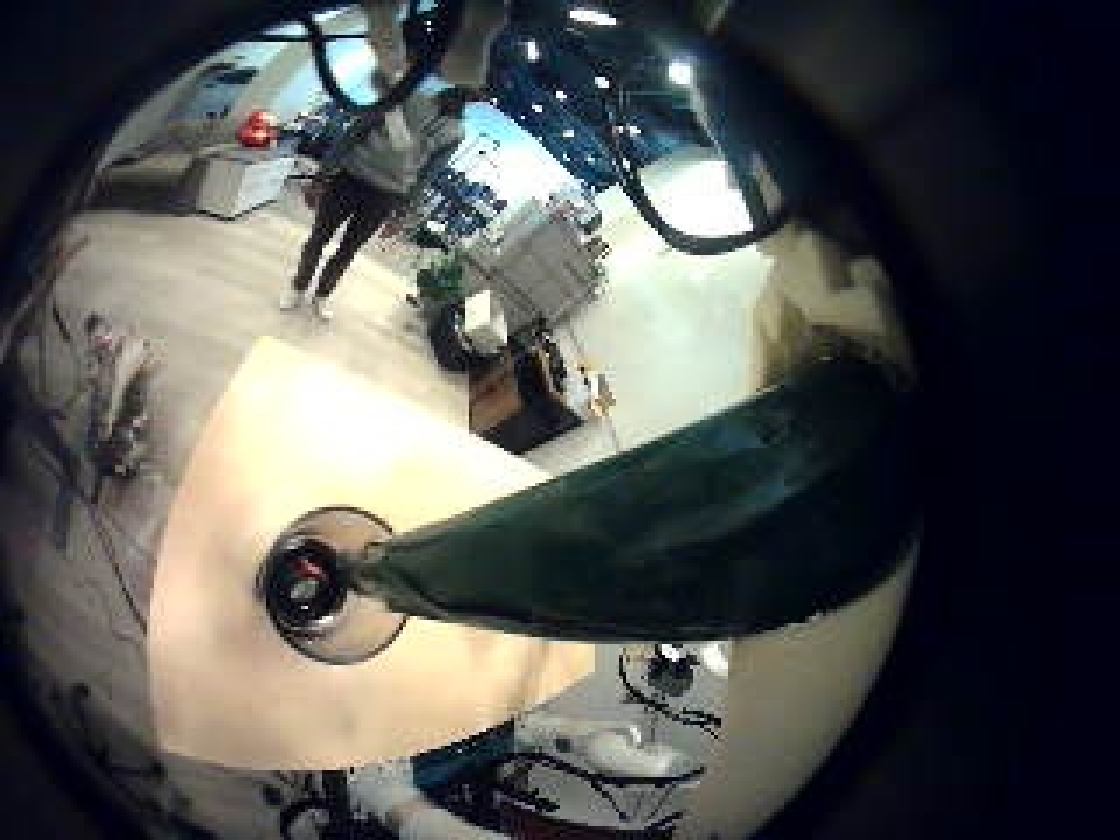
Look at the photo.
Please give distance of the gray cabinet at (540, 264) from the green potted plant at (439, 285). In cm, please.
86.2
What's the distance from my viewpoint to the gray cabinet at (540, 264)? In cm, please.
168.6
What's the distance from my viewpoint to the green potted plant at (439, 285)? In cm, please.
158.4
